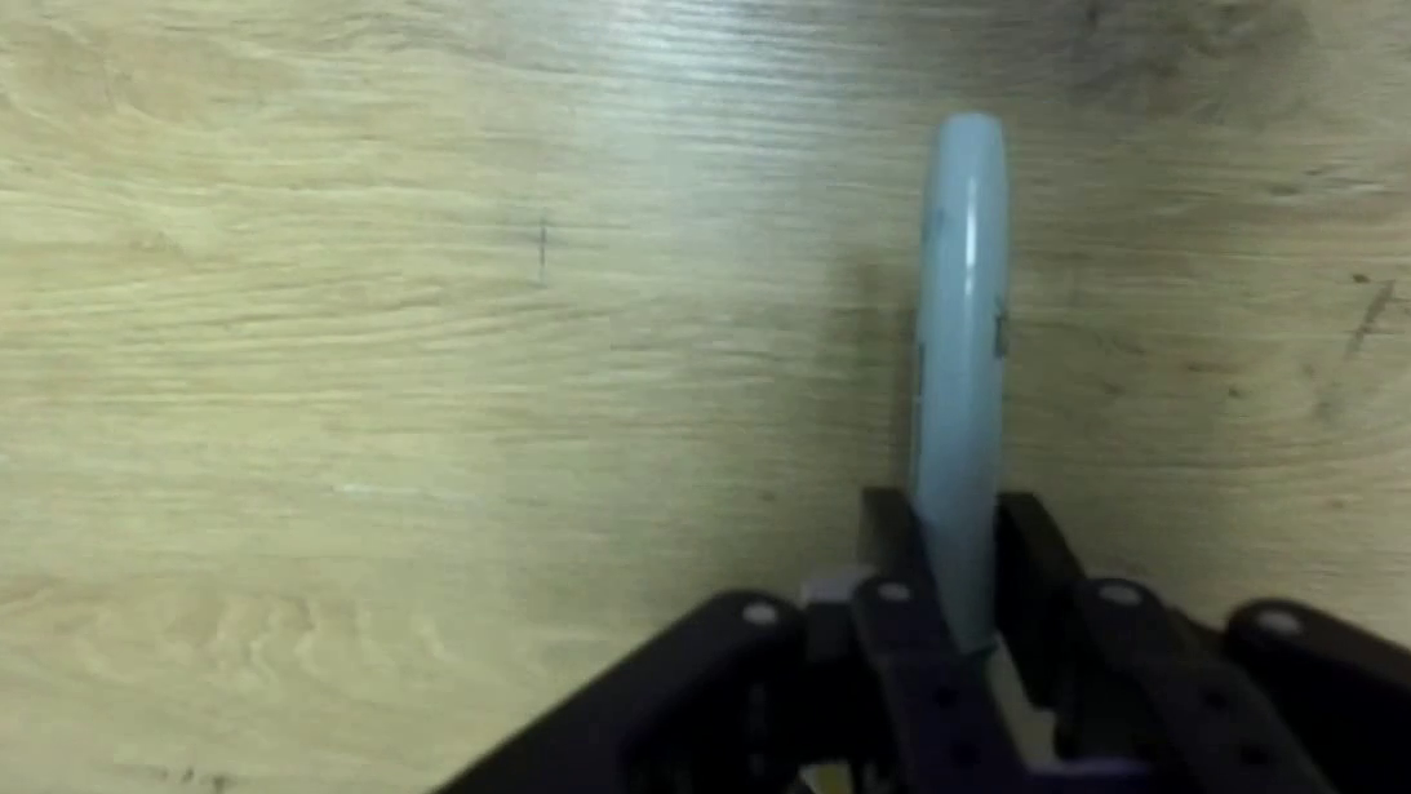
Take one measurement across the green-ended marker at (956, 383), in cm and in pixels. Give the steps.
Physical size: about 1.4 cm
Edge pixels: (916, 382), (1001, 385)
Apparent size = sqrt((1001 - 916)^2 + (385 - 382)^2) = 85 px
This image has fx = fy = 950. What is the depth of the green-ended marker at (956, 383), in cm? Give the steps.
Depth = focal length * physical size / apparent size = 950 * 1.4 / 85 = 15.6 cm
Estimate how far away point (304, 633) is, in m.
0.304
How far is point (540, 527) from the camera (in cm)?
29.5
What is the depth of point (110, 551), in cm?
29.8
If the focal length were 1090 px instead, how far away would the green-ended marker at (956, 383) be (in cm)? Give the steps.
Depth = focal length * physical size / apparent size = 1090 * 1.4 / 85 = 18.0 cm
